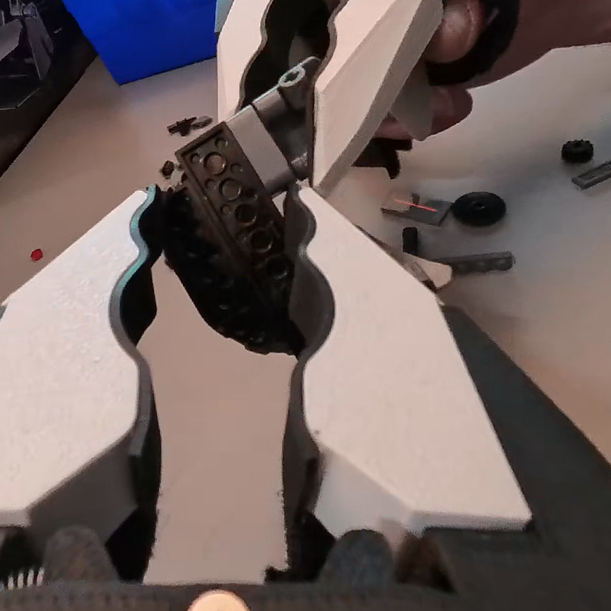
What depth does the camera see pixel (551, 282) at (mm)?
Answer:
Close to 251 millimeters.
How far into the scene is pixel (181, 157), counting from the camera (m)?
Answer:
Looks like 0.139 meters.
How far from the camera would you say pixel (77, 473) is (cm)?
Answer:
That's 6.5 centimeters.
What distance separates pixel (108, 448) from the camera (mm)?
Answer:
Close to 68 millimeters.
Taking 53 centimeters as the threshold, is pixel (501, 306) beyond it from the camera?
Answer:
No.
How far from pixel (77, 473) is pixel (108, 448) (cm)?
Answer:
Looks like 0.5 centimeters.
